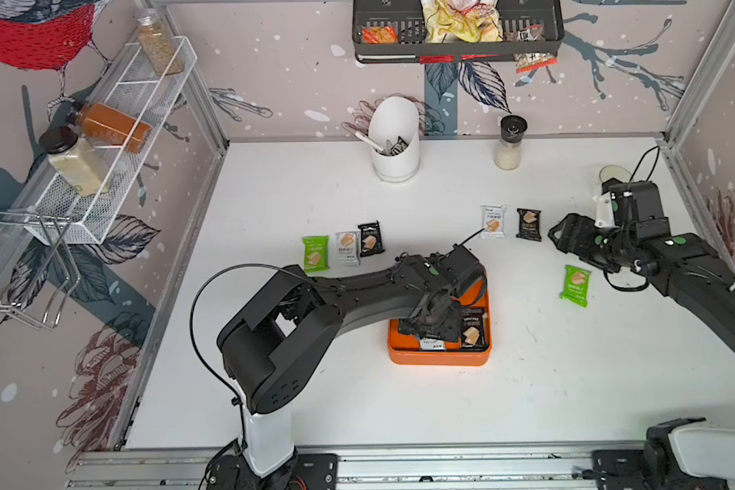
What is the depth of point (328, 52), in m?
1.087
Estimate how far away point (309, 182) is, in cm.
111.1
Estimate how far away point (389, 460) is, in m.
0.780
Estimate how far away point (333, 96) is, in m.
1.175
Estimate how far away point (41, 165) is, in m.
0.695
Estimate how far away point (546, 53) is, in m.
0.908
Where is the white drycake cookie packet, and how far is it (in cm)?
(494, 216), 106.1 cm
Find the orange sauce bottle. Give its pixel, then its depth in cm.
(103, 122), 73.1 cm
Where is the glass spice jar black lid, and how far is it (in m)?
(509, 153), 1.135 m
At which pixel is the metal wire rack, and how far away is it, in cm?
(1, 264), 59.4 cm
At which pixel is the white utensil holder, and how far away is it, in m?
(394, 122), 1.092 m
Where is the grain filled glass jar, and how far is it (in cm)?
(166, 59), 86.4 cm
